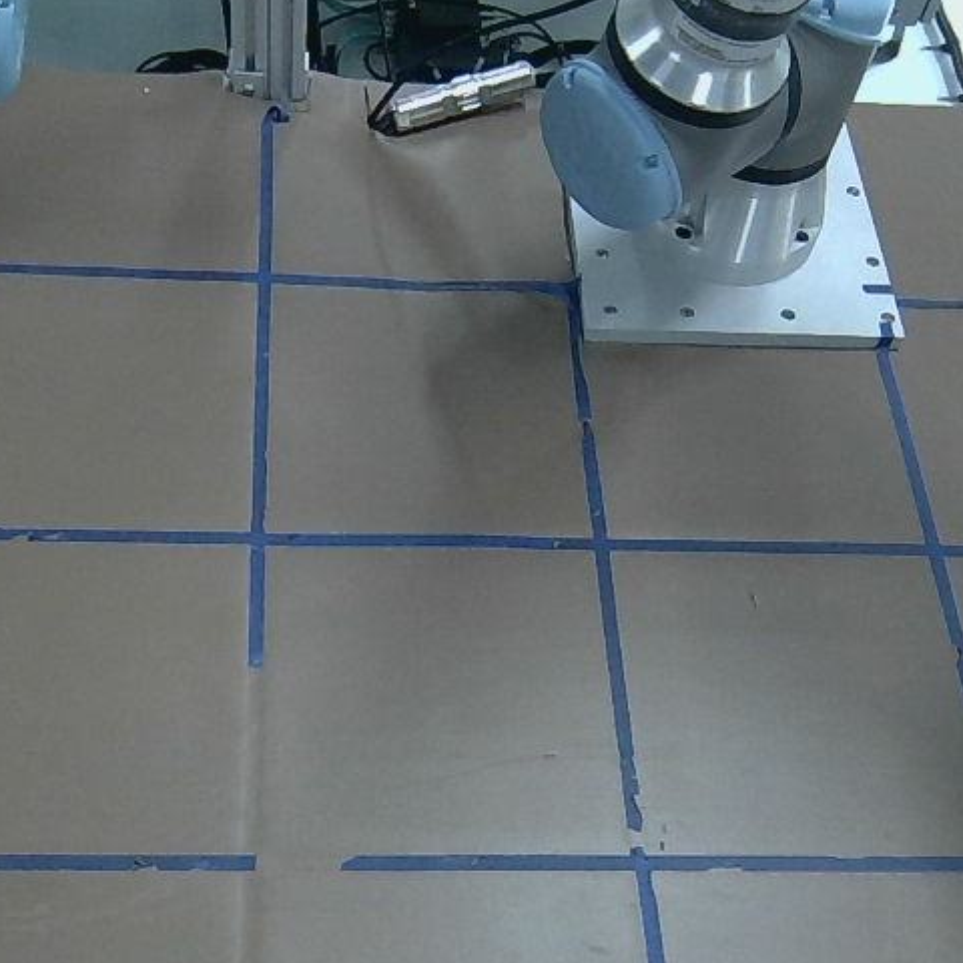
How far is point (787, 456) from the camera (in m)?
1.033
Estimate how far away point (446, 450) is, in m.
1.019
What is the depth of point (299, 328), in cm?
106.8
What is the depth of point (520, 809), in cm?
87.9
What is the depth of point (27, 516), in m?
0.972
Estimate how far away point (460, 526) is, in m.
0.987
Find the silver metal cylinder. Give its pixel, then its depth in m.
(414, 109), 1.167 m
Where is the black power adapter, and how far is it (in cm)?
(438, 1), 226.8 cm
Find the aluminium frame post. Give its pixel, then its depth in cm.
(267, 57), 115.8 cm
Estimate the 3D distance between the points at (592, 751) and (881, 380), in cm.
40.6
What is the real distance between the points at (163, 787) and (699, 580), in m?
0.395
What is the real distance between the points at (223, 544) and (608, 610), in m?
0.268
